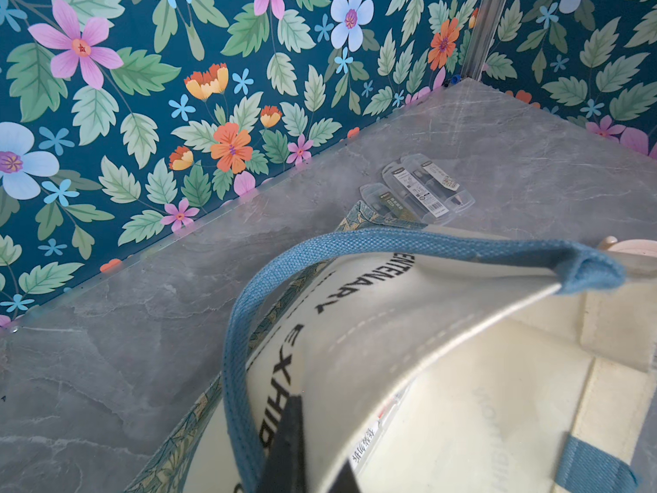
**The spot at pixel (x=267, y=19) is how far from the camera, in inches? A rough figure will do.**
15

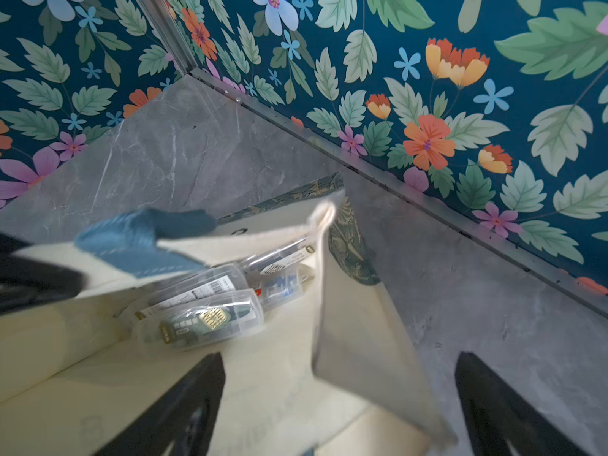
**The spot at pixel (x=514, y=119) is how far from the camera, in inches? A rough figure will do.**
8

